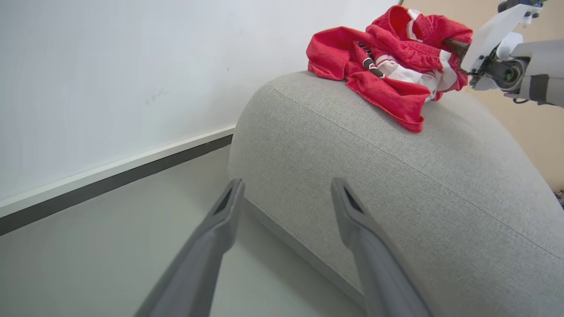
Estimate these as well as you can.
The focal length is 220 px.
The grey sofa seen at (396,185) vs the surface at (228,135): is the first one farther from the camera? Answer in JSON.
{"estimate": false}
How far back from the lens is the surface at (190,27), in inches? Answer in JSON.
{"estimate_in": 17.1}
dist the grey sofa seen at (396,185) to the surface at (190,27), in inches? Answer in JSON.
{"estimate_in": 19.1}
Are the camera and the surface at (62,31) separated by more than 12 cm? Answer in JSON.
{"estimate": true}
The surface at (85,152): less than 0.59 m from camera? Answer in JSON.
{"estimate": true}
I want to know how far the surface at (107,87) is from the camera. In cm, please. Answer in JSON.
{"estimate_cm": 37.8}
